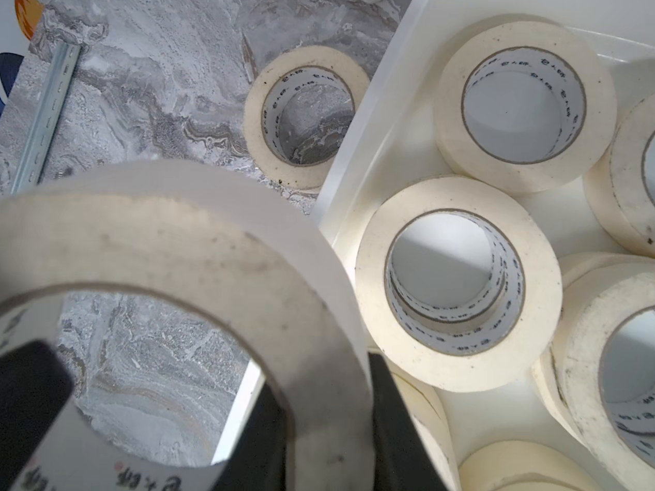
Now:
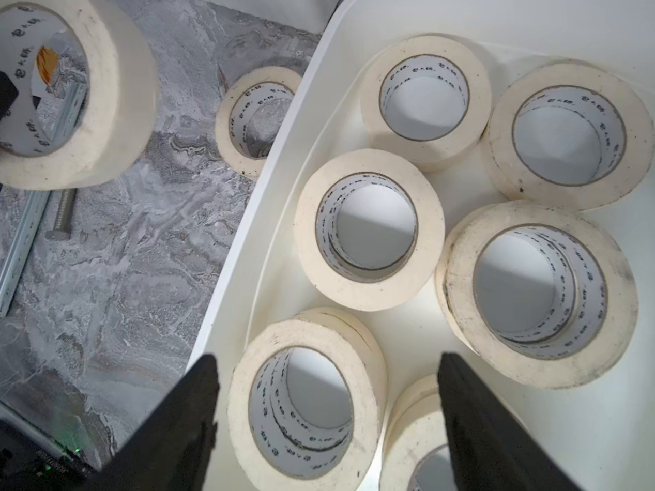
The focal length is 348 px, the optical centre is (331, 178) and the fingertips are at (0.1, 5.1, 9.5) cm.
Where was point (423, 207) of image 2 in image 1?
[534, 265]
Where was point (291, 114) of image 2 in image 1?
[358, 124]
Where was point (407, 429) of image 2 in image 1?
out of view
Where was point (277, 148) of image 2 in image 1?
[339, 170]
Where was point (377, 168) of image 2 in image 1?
[471, 205]
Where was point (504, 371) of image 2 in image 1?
[634, 490]
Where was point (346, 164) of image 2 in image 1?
[428, 196]
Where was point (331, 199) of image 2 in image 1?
[400, 234]
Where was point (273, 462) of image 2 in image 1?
out of view
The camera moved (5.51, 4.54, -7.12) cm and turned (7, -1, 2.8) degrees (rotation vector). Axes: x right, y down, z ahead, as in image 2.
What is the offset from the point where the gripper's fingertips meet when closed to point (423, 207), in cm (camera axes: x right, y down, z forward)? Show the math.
In image 1: (534, 265)
Lens distortion: small
Without the rotation = (534, 265) rotated by (-7, 1, -2.8) degrees = (555, 302)
Shift in x = 555 - 423 = 132 px
Pixels from centre = 555 - 331 = 224 px
Depth = (focal length · move right - pixels from centre · move ahead) / shift = (348 · 5.51 - 224 · (-7.12)) / 132 = (1917.48 - (-1594.88)) / 132 = 3512.36 / 132 = 26.6 cm
Right of the camera = (x - centre x) · depth / focal length = (423 - 331) · 26.6 / 348 = 7.0 cm
Down from the camera = (y - centre y) · depth / focal length = (207 - 178) · 26.6 / 348 = 2.2 cm
From the fingertips = (right, down, depth) - fingertips = (7.0, 2.2, 26.6) - (0.1, 5.1, 9.5) = (6.9, -2.9, 17.1) cm
If I closed now, would that point be between the fingertips? no
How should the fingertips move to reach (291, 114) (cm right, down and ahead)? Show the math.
In image 1: (358, 124)
Lens distortion: small
Without the rotation = (358, 124) rotated by (-7, 1, -2.8) degrees = (362, 165)
Shift in x = 362 - 291 = 71 px
Pixels from centre = 362 - 331 = 31 px
Depth = (focal length · move right - pixels from centre · move ahead) / shift = (348 · 5.51 - 31 · (-7.12)) / 71 = (1917.48 - (-220.72)) / 71 = 2138.2 / 71 = 30.1 cm
Right of the camera ≈ -3.5 cm
Down from the camera ≈ -5.1 cm
From the fingertips = (right, down, depth) - fingertips = (-3.5, -5.1, 30.1) - (0.1, 5.1, 9.5) = (-3.6, -10.2, 20.6) cm
If I closed now, would that point be between the fingertips? no
